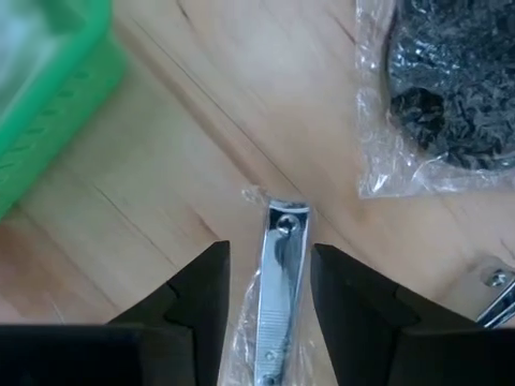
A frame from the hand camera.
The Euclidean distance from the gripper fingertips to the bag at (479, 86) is nine centimetres.
